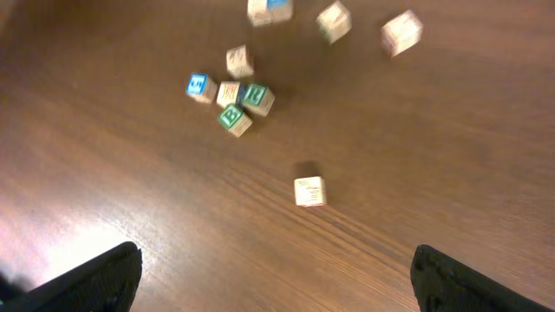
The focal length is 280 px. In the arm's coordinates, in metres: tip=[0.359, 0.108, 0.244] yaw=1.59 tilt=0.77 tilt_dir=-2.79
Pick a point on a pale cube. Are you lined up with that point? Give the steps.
Pale cube: at (401, 30)
Where the gripper would land if it went straight down: (341, 243)
Offset right in the image: about 0.090 m
Offset up in the image: about 0.247 m
Image right, in the arm's axes = (cos(yaw), sin(yaw)) = (cos(1.59), sin(1.59)) = (-0.019, 1.000)
Image up, in the arm's axes = (-sin(yaw), cos(yaw)) = (-1.000, -0.019)
Move = offset right * image right + offset up * image up = 0.090 * (-0.019, 1.000) + 0.247 * (-1.000, -0.019) = (-0.249, 0.085) m
Target = tip + move = (0.359, 0.108) + (-0.249, 0.085) = (0.110, 0.193) m
Distance to move = sqrt((-0.249)^2 + 0.085^2) = 0.263 m
Lined up (within 0.02 m)? 0.263 >= 0.02, so no
